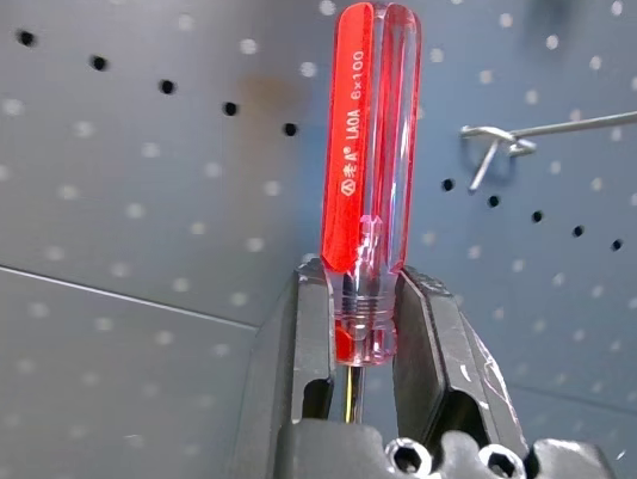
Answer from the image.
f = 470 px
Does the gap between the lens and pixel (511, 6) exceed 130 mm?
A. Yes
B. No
A. Yes
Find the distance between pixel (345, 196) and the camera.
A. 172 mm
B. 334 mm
A. 172 mm
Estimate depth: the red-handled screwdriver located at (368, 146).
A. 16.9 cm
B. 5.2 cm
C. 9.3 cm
A. 16.9 cm
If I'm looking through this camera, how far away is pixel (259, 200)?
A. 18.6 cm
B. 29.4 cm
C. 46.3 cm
A. 18.6 cm
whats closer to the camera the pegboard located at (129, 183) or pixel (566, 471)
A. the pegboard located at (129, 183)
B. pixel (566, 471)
B. pixel (566, 471)
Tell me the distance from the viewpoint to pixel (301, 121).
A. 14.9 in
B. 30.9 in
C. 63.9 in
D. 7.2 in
D. 7.2 in
